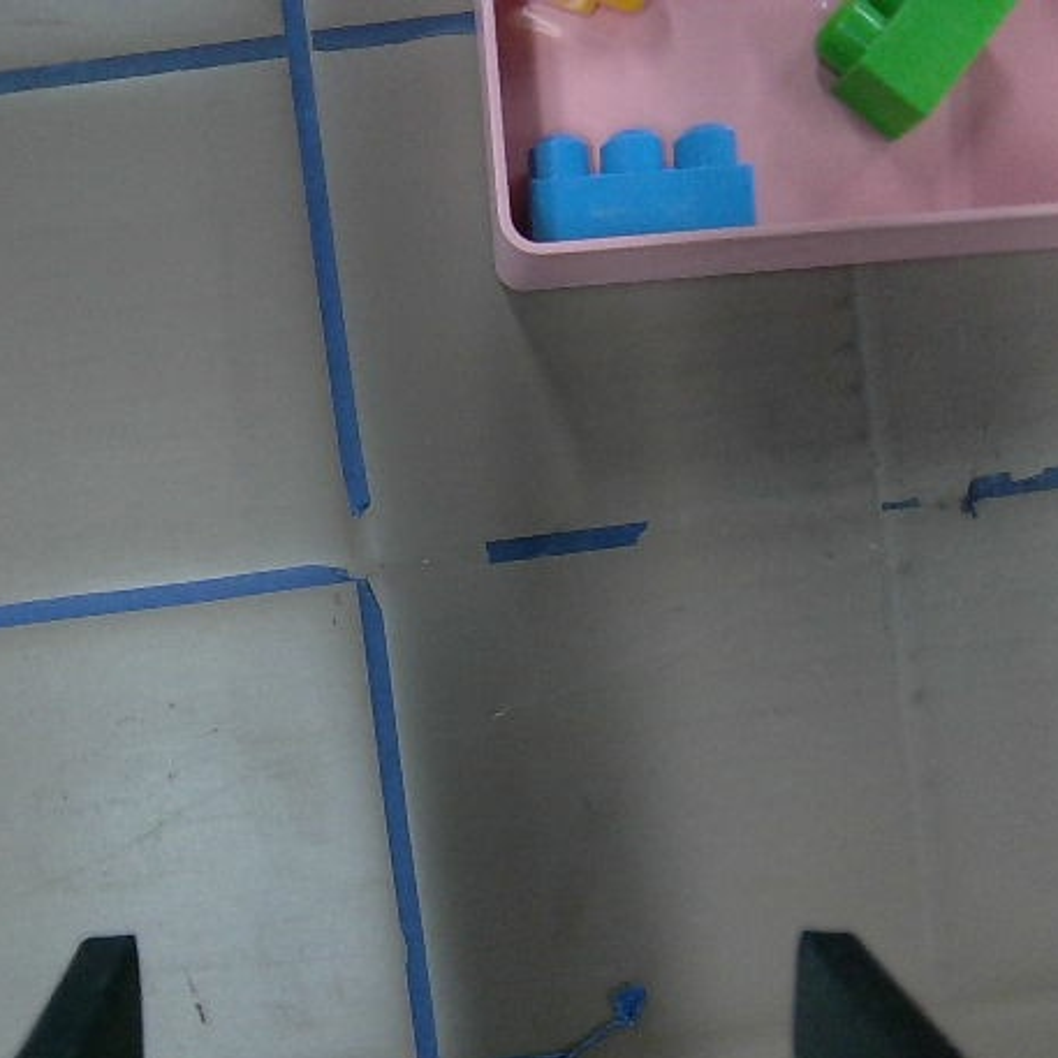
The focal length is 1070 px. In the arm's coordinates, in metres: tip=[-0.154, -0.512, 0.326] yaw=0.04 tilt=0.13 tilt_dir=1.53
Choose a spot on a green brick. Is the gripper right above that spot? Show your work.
Green brick: pixel (897, 56)
Going straight down, the gripper lands at: (417, 695)
Offset right in the picture ≈ 0.206 m
Offset up in the picture ≈ 0.267 m
Picture right, in the arm's axes = (cos(yaw), sin(yaw)) = (cos(0.04), sin(0.04)) = (0.999, 0.040)
Picture up, in the arm's axes = (-sin(yaw), cos(yaw)) = (-0.040, 0.999)
Move = offset right · picture right + offset up · picture up = 0.206 · (0.999, 0.040) + 0.267 · (-0.040, 0.999) = (0.195, 0.275) m
New position = tip + move = (-0.154, -0.512) + (0.195, 0.275) = (0.041, -0.237) m
Length of the move = √(0.195² + 0.275²) = 0.337 m
Lined up (within 0.02 m)? 0.337 ≥ 0.02, so no
